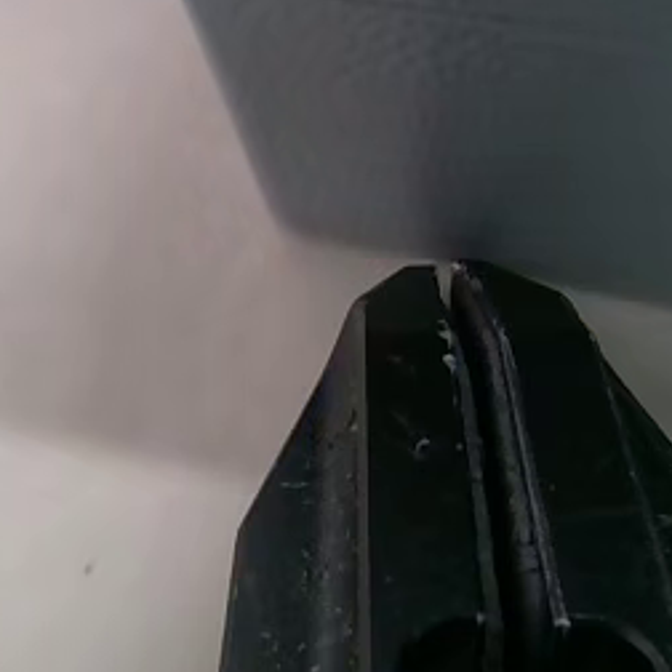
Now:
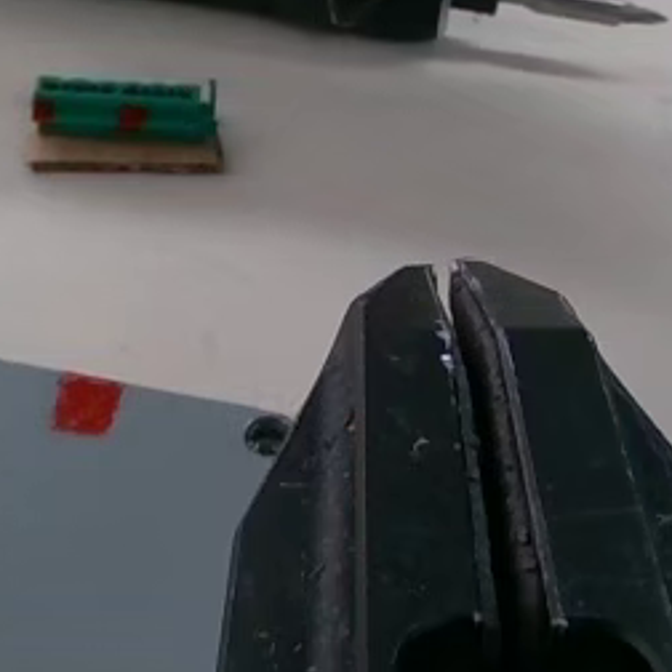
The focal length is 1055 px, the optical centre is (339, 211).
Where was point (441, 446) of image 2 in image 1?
on the gripper
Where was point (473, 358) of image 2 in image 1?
on the gripper
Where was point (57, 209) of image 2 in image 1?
out of view
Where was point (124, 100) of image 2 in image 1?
out of view
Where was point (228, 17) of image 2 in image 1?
out of view
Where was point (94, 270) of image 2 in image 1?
out of view
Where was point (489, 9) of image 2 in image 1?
out of view
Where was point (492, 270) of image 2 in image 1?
on the gripper
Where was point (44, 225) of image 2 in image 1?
out of view
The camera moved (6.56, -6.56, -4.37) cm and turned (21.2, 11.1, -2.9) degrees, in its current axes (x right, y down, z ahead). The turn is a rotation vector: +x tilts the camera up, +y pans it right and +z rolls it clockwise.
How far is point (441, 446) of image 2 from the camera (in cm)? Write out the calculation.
Match in image 1: it moves with the camera, so can't triangulate
Depth by eye ≈ 6.7 cm
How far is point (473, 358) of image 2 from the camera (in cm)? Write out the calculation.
Match in image 1: it moves with the camera, so can't triangulate
Depth by eye ≈ 7.7 cm
